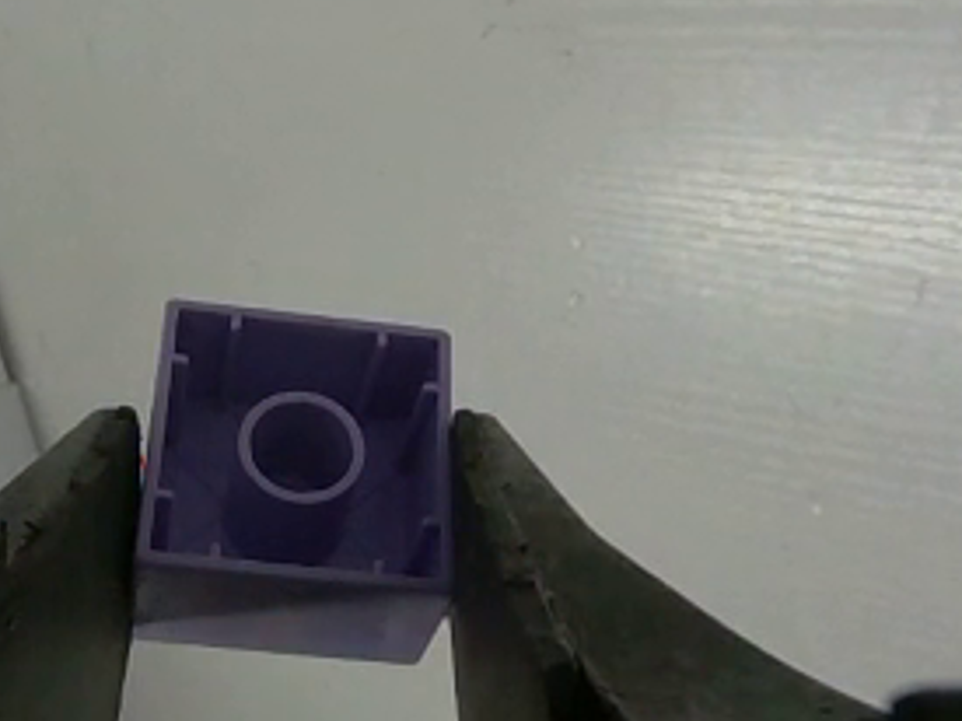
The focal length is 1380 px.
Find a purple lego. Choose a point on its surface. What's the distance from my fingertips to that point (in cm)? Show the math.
Where the fingertips would meet: at (293, 443), depth ≈ 14.9 cm
Purple lego: at (295, 533), depth ≈ 14.3 cm
Forward = object depth - fingertip depth = 14.3 - 14.9 = -0.6 cm
Right of the fingertips ≈ 0.0 cm
Down from the fingertips ≈ 0.9 cm
Straight-line distance = √(forward² + right² + down²) = √((-0.6)² + 0.0² + 0.9²) = 1.1 cm
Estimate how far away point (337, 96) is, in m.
0.362
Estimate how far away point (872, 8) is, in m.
0.253
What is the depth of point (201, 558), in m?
0.135
